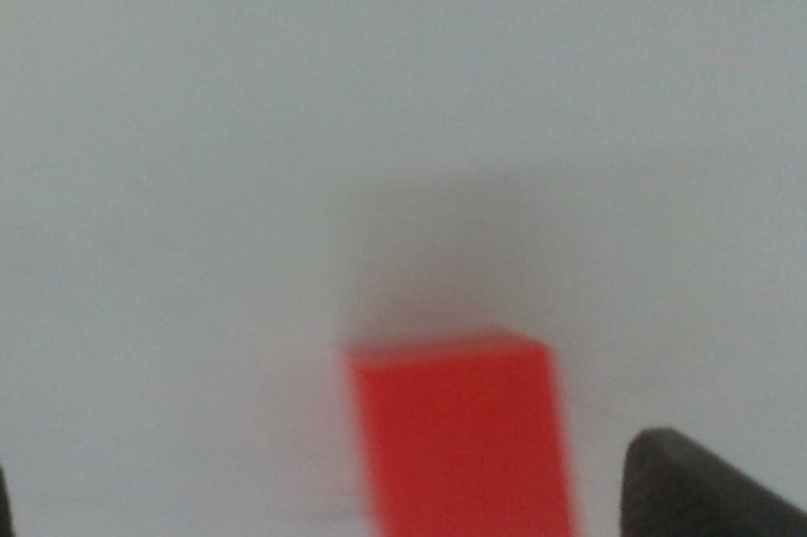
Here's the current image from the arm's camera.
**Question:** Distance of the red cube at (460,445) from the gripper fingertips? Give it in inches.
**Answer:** About 4.6 in.

